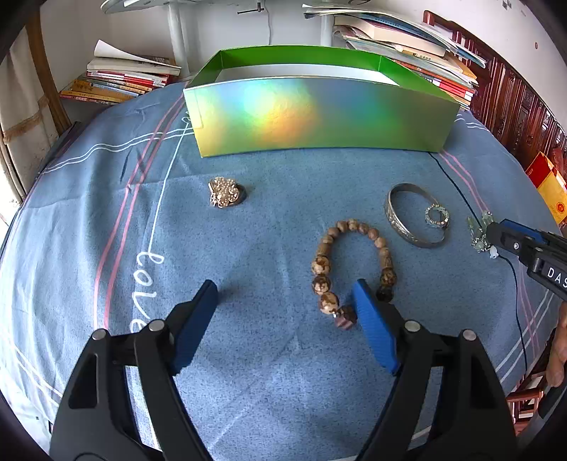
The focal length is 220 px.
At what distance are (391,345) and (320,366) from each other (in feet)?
0.157

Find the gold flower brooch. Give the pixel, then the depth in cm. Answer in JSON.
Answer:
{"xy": [227, 193], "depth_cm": 15.0}

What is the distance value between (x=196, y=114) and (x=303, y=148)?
0.334 feet

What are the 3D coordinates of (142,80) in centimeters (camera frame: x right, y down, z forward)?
(-29.6, -30.3, 30.9)

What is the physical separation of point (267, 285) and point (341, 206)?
0.261 ft

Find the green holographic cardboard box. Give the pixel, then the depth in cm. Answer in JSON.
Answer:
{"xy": [319, 116], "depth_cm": 16.9}

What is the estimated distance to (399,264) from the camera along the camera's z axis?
13.1 centimetres

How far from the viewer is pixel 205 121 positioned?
160 mm

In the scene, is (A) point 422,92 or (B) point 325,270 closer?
(B) point 325,270

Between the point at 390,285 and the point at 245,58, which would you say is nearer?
the point at 390,285

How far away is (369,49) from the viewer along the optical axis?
0.262m

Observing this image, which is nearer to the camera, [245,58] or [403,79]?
[403,79]

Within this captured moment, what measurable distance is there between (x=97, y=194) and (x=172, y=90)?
0.883ft

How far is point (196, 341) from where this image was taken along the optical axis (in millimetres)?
81

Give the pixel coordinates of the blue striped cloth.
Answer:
(89, 212)

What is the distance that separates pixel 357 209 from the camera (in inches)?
6.21

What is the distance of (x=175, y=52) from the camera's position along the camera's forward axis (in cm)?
33.6

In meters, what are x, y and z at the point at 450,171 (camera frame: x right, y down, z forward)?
(0.190, -0.061, 0.189)

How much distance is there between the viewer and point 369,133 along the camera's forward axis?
18.5 centimetres

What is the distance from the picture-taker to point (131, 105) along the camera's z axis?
31.0cm
